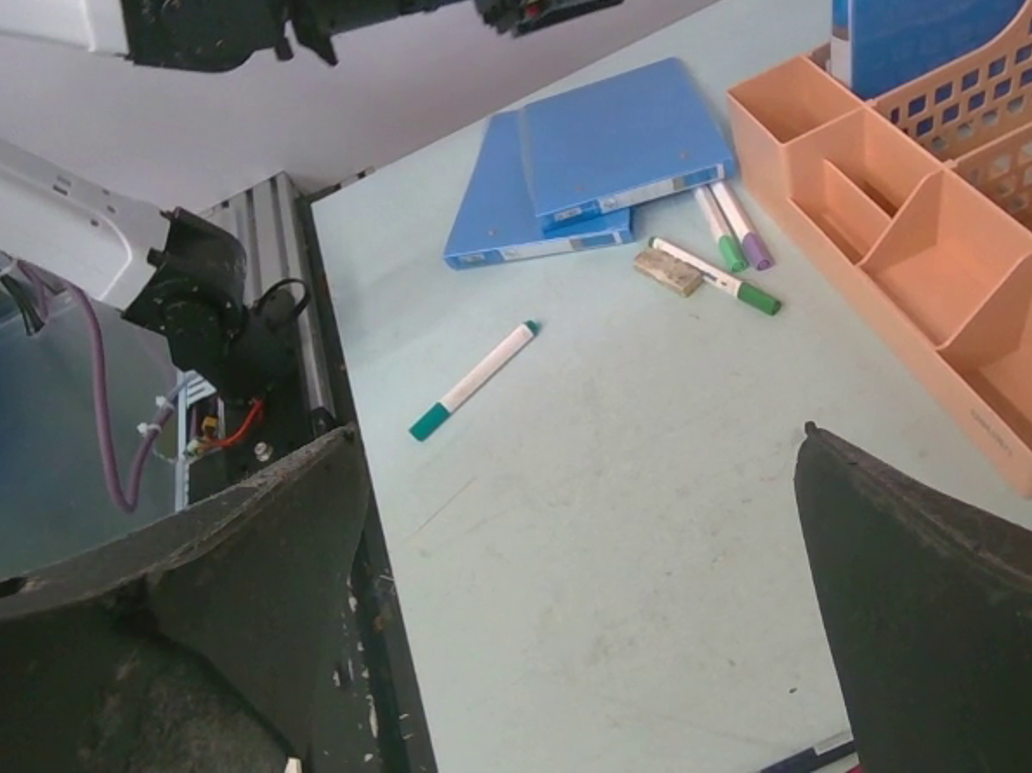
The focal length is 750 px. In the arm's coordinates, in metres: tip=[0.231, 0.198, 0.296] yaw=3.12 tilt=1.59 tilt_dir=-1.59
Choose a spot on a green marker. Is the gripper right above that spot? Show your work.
Green marker: at (720, 231)
Going straight down, the gripper lands at: (744, 755)
Offset right in the image ≈ 0.030 m (measured parallel to the ground, though from here the point appears left of the landing spot)
Offset up in the image ≈ 0.357 m
Image right, in the arm's axes = (cos(yaw), sin(yaw)) = (cos(3.12), sin(3.12)) = (-1.000, 0.022)
Image up, in the arm's axes = (-sin(yaw), cos(yaw)) = (-0.022, -1.000)
Move = offset right · image right + offset up · image up = 0.030 · (-1.000, 0.022) + 0.357 · (-0.022, -1.000) = (-0.038, -0.356) m
Goal = tip + move = (0.231, 0.198) + (-0.038, -0.356) = (0.193, -0.158) m
Length of the move = √((-0.038)² + (-0.356)²) = 0.358 m
Lined up (within 0.02 m)? 0.358 ≥ 0.02, so no
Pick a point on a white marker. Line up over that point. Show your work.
White marker: at (522, 335)
Going straight down, the gripper lands at: (744, 755)
Offset right in the image ≈ -0.126 m
Offset up in the image ≈ 0.292 m
Image right, in the arm's axes = (cos(yaw), sin(yaw)) = (cos(3.12), sin(3.12)) = (-1.000, 0.022)
Image up, in the arm's axes = (-sin(yaw), cos(yaw)) = (-0.022, -1.000)
Move = offset right · image right + offset up · image up = -0.126 · (-1.000, 0.022) + 0.292 · (-0.022, -1.000) = (0.120, -0.295) m
Goal = tip + move = (0.231, 0.198) + (0.120, -0.295) = (0.351, -0.097) m
Length of the move = √(0.120² + (-0.295)²) = 0.318 m
Lined up before the move (within 0.02 m)? 0.318 ≥ 0.02, so no
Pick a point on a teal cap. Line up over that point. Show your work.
Teal cap: at (436, 416)
Going straight down, the gripper lands at: (744, 755)
Offset right in the image ≈ -0.191 m
Offset up in the image ≈ 0.232 m
Image right, in the arm's axes = (cos(yaw), sin(yaw)) = (cos(3.12), sin(3.12)) = (-1.000, 0.022)
Image up, in the arm's axes = (-sin(yaw), cos(yaw)) = (-0.022, -1.000)
Move = offset right · image right + offset up · image up = -0.191 · (-1.000, 0.022) + 0.232 · (-0.022, -1.000) = (0.186, -0.236) m
Goal = tip + move = (0.231, 0.198) + (0.186, -0.236) = (0.417, -0.038) m
Length of the move = √(0.186² + (-0.236)²) = 0.300 m
Lined up before the move (within 0.02 m)? 0.300 ≥ 0.02, so no
